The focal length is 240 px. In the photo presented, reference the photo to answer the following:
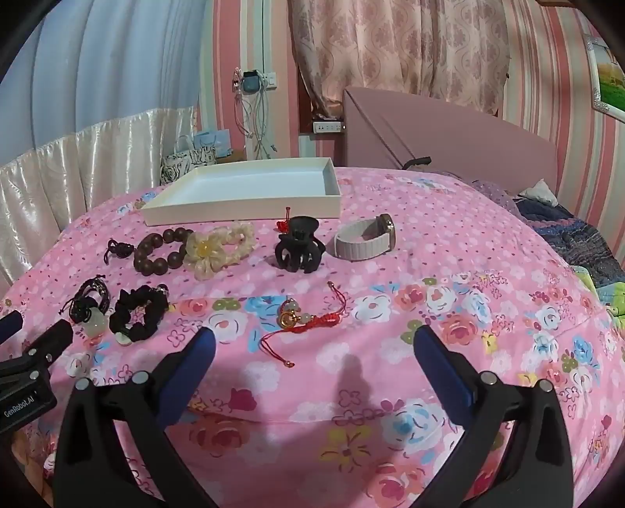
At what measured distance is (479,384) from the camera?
5.7 cm

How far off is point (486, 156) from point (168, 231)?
5.540 feet

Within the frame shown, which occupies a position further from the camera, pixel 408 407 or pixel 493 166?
pixel 493 166

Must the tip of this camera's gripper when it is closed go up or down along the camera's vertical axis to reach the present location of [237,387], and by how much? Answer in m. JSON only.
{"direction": "down", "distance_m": 0.051}

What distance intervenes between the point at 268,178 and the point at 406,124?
98.1cm

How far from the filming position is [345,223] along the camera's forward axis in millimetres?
332

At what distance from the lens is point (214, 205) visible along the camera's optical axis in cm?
33.0

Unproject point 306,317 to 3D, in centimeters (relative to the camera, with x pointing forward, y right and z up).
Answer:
(19.4, -0.5, -5.0)

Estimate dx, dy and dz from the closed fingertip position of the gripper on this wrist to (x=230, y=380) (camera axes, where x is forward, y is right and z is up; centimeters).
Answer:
(1.3, -5.8, -4.8)

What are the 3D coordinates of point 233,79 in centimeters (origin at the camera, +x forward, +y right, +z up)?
(96.5, -41.7, 92.9)

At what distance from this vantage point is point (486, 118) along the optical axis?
1065 mm

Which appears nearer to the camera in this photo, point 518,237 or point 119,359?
point 119,359

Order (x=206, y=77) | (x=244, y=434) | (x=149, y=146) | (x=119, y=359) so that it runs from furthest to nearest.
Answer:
1. (x=206, y=77)
2. (x=149, y=146)
3. (x=119, y=359)
4. (x=244, y=434)

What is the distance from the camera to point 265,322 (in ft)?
0.620

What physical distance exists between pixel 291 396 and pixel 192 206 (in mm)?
305

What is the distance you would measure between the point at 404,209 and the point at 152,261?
37.4 cm

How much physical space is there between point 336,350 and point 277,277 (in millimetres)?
101

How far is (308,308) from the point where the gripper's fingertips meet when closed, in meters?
0.074

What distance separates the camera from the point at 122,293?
18.5 cm

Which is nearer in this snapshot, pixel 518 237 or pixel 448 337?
pixel 448 337

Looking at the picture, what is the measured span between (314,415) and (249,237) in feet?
0.650

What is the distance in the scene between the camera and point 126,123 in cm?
52.2

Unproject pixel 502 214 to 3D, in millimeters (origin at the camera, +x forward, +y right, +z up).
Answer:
(368, 381, 84)

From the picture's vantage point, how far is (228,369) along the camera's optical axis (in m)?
0.150

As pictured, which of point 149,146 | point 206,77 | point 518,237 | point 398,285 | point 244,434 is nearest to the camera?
point 244,434

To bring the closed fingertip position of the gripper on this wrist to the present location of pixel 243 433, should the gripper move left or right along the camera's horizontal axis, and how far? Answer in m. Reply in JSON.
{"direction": "left", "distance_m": 0.044}

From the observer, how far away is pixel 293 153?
1241mm
